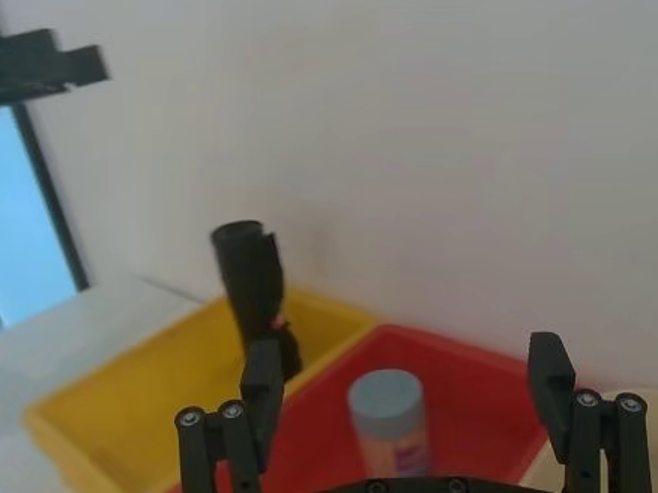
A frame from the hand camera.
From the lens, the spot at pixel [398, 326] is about 49 cm away.
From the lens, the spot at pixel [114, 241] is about 86 cm away.
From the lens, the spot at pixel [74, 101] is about 78 cm away.
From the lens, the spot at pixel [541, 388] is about 16 cm away.
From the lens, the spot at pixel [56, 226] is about 96 cm away.
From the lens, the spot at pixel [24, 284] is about 130 cm away.
